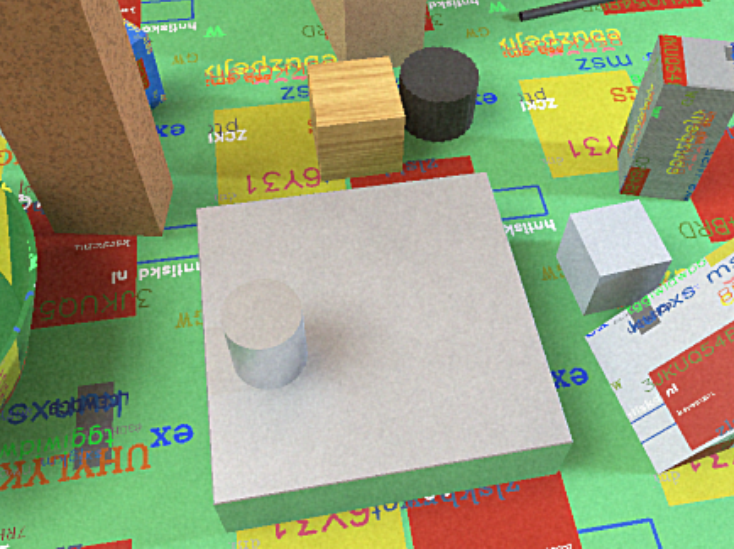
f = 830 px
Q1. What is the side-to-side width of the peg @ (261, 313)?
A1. 1.1 inches

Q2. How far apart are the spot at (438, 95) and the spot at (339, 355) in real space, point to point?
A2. 5.8 inches

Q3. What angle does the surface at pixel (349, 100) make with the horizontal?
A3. 0°

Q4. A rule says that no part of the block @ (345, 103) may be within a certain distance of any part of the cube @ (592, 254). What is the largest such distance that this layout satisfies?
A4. 3.4 inches

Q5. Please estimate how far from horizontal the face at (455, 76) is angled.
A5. 0°

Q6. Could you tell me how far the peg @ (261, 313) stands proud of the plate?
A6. 1.2 inches

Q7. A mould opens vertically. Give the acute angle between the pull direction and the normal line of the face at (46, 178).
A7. 90°

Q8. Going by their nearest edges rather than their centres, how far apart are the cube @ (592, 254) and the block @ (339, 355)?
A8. 1.2 inches

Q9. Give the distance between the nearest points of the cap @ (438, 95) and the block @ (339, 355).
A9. 1.9 inches

